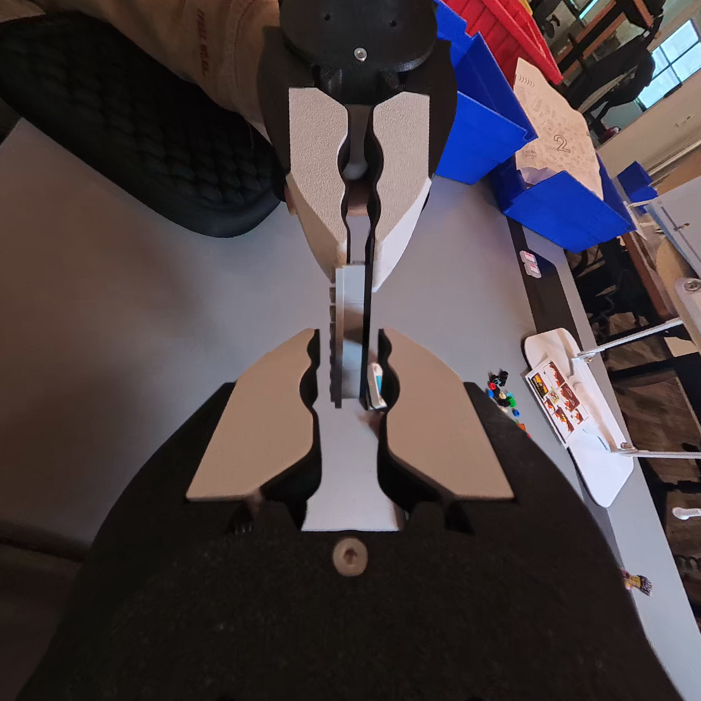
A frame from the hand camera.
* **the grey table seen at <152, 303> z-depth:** 7.3in
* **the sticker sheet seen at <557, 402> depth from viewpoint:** 15.1in
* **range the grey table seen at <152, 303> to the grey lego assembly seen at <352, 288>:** 5.6in
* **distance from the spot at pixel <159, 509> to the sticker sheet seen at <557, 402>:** 17.7in
